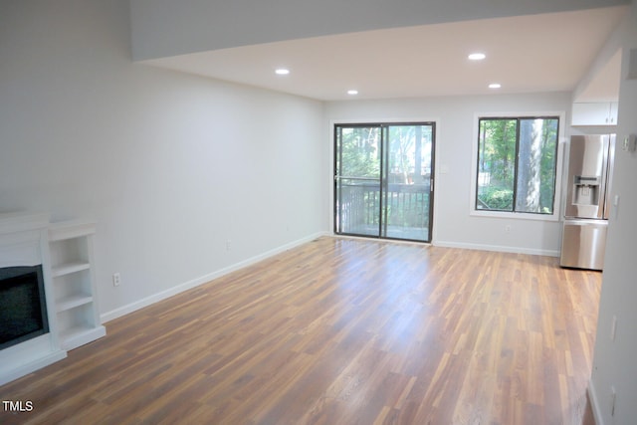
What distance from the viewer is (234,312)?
4.05m

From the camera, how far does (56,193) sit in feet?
11.0

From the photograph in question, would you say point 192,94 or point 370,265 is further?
point 370,265

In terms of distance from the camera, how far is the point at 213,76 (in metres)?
4.71

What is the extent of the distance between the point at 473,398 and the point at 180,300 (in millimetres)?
2992

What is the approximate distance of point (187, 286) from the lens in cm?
471

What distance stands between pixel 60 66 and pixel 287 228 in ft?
12.7

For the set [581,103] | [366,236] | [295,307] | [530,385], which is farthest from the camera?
[366,236]

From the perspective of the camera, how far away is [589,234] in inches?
212

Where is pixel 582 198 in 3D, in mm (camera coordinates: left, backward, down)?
(-3419, -5449, -180)

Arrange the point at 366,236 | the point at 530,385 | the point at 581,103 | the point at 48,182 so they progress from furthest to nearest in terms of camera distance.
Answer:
the point at 366,236 > the point at 581,103 > the point at 48,182 > the point at 530,385

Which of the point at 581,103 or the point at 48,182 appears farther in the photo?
the point at 581,103

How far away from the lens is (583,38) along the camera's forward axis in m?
3.00

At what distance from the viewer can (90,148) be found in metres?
3.59

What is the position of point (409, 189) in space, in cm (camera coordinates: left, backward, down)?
(-152, -704, -38)

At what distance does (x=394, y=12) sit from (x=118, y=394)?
3058mm

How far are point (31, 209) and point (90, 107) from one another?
3.18 feet

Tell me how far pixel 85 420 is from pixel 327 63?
3344mm

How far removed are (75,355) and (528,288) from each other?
4.48 m

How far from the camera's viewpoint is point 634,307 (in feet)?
6.00

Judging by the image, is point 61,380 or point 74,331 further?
point 74,331

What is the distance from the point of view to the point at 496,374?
9.49 ft

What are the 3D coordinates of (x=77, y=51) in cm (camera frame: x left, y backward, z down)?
(196, -343, -131)
